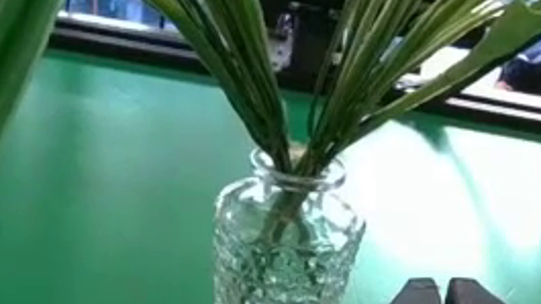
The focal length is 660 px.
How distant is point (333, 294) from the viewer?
1.063 feet

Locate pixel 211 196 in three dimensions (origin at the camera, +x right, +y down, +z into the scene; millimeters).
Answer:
(-41, 33, 490)

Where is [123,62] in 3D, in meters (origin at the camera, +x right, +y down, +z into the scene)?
(-0.152, -0.094, 0.744)

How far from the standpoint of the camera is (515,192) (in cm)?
57.3

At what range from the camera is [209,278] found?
39.7cm

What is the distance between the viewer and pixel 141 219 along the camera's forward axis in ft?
1.479

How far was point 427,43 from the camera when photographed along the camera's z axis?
254 mm

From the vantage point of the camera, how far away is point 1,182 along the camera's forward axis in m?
0.474

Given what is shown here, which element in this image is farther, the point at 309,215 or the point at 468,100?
the point at 468,100

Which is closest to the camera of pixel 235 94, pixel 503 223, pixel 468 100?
pixel 235 94

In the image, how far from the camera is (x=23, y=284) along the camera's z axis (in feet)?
1.229

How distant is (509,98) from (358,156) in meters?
0.274

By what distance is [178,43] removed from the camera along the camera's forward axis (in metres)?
0.779

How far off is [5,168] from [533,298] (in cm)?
37.7

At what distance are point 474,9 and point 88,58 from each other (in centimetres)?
55.3

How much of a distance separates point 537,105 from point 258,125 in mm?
574

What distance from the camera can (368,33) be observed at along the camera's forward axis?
0.264 metres

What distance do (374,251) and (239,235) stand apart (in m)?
0.167

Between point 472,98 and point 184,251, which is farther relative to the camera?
point 472,98

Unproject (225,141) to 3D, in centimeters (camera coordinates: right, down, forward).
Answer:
(-3.6, -0.8, 58.8)

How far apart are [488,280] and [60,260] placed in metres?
0.270

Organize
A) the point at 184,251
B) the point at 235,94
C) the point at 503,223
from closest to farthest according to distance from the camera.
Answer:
the point at 235,94 < the point at 184,251 < the point at 503,223
